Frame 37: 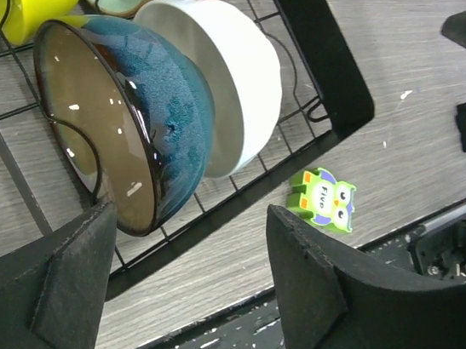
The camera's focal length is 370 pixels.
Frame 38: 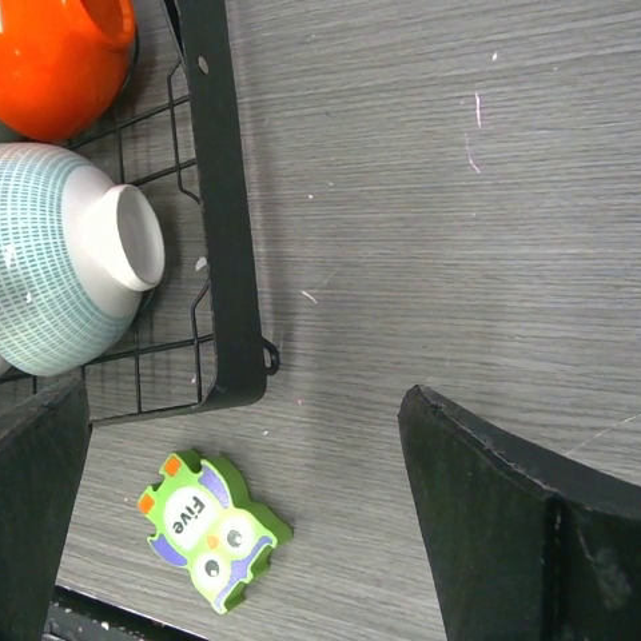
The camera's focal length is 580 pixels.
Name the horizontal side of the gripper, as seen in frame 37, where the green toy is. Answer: right
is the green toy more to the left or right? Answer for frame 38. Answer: left
